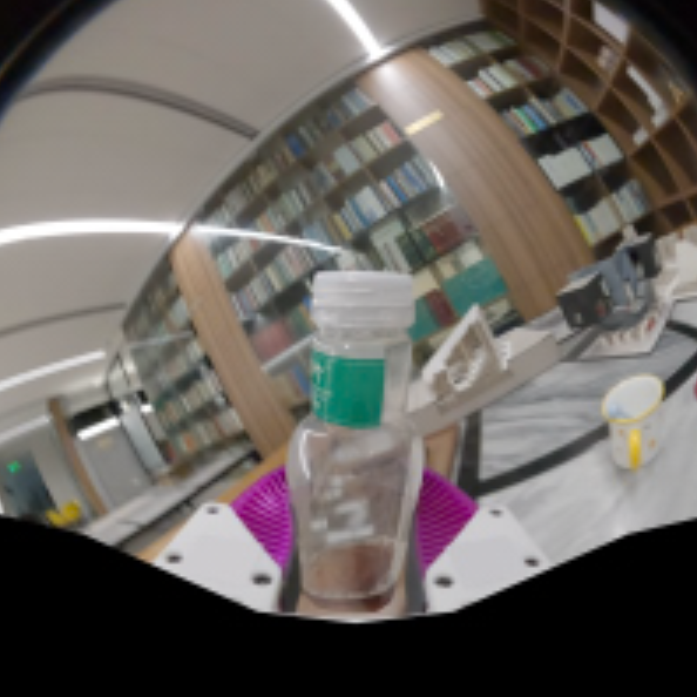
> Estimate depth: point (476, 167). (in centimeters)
Roughly 186.4 cm.
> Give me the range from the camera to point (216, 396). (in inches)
Roughly 136.4 in.
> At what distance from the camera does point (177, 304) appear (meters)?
Roughly 3.414 m.
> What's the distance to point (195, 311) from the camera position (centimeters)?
Roughly 327.7 cm.
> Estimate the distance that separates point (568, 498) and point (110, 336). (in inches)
Roughly 245.9 in.
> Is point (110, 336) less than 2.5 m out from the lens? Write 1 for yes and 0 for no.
0
